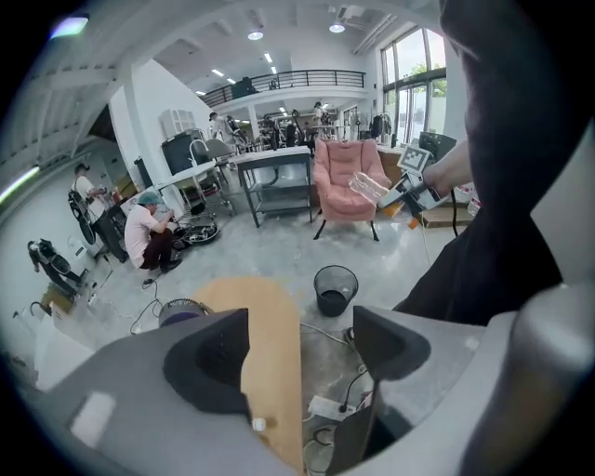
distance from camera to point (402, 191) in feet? 1.0 feet
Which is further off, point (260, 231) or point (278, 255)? point (260, 231)
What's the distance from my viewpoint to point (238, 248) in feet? 4.5 feet
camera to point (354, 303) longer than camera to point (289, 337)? yes
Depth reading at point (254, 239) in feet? 4.8 feet
